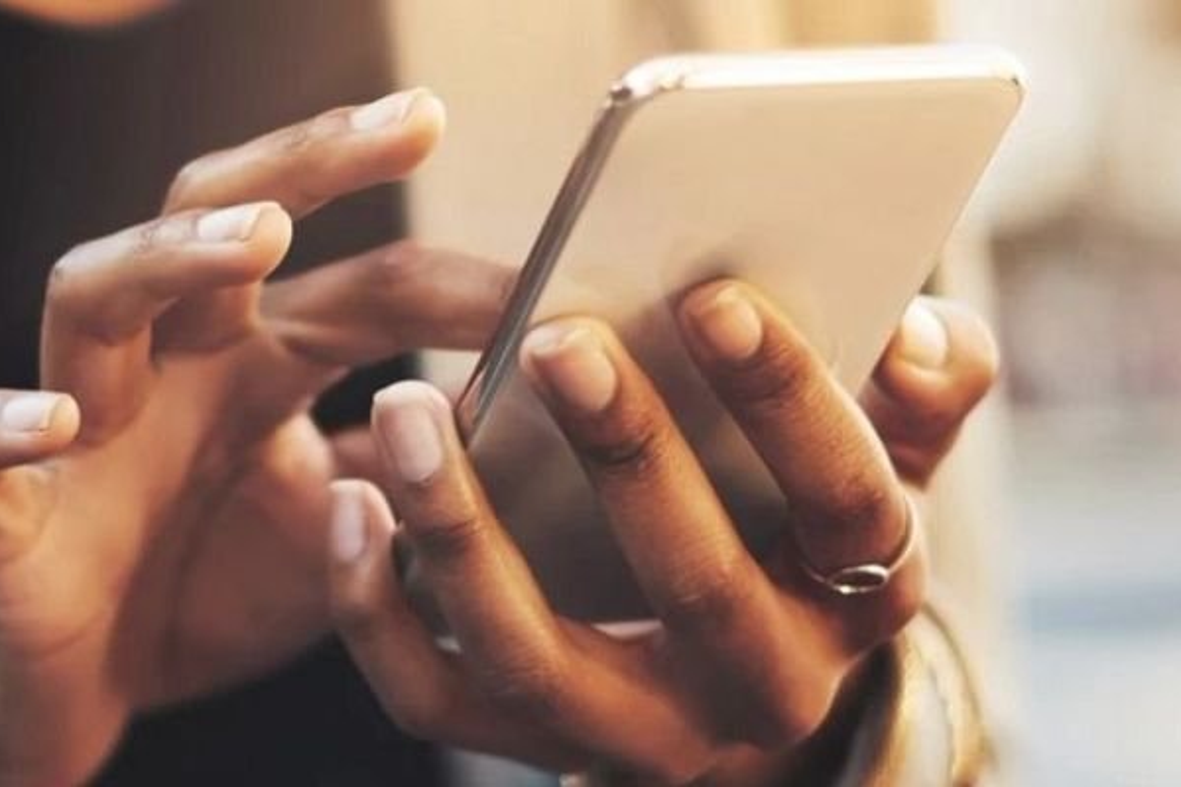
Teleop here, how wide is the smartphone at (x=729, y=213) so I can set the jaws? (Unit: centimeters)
6.8 centimeters
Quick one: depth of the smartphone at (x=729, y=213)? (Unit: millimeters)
717 millimeters
